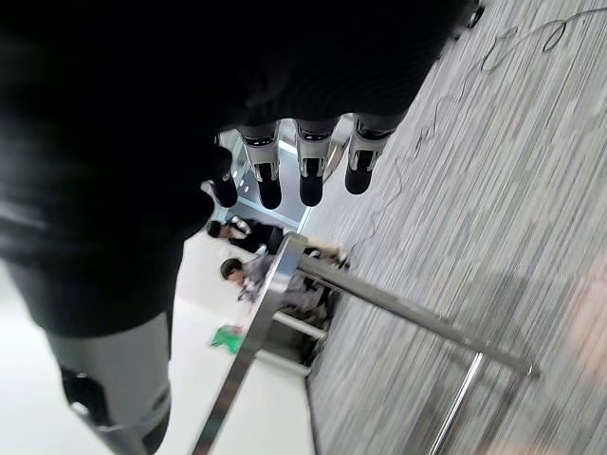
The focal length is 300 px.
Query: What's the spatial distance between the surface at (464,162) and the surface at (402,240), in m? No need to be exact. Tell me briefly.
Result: The distance is about 0.55 meters.
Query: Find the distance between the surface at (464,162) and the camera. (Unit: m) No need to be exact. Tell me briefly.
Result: 1.54 meters.
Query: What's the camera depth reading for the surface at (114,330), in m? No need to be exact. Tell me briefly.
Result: I'd estimate 0.07 meters.
